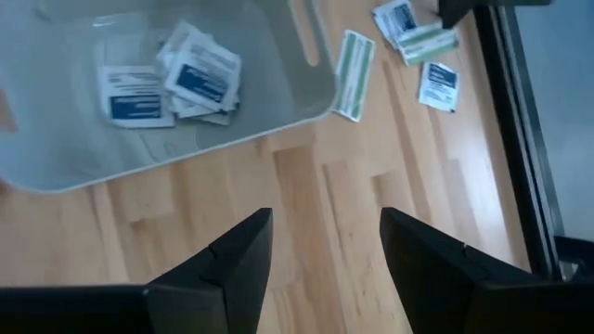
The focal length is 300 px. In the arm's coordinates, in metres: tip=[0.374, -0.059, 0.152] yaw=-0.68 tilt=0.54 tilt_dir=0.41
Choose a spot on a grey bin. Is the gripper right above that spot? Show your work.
Grey bin: at (67, 151)
Going straight down, the gripper lands at: (266, 207)
Error right in the image: about -0.150 m
Error up in the image: about 0.041 m
Image right, in the arm's axes = (cos(yaw), sin(yaw)) = (cos(-0.68), sin(-0.68)) = (0.778, -0.629)
Image up, in the arm's axes = (-sin(yaw), cos(yaw)) = (0.629, 0.778)
Move = error right * image right + error up * image up = -0.150 * (0.778, -0.629) + 0.041 * (0.629, 0.778) = (-0.091, 0.126) m
New position = tip + move = (0.374, -0.059) + (-0.091, 0.126) = (0.283, 0.067) m
Length of the move = sqrt((-0.091)^2 + 0.126^2) = 0.155 m
Lined up (within 0.02 m)? 0.155 >= 0.02, so no
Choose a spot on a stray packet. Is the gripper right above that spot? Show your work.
Stray packet: at (440, 80)
Going straight down, the gripper lands at: (266, 207)
Error right in the image: about 0.190 m
Error up in the image: about 0.140 m
Image right, in the arm's axes = (cos(yaw), sin(yaw)) = (cos(-0.68), sin(-0.68)) = (0.778, -0.629)
Image up, in the arm's axes = (-sin(yaw), cos(yaw)) = (0.629, 0.778)
Move = error right * image right + error up * image up = 0.190 * (0.778, -0.629) + 0.140 * (0.629, 0.778) = (0.236, -0.011) m
New position = tip + move = (0.374, -0.059) + (0.236, -0.011) = (0.610, -0.070) m
Length of the move = sqrt(0.236^2 + (-0.011)^2) = 0.236 m
Lined up (within 0.02 m)? 0.236 >= 0.02, so no
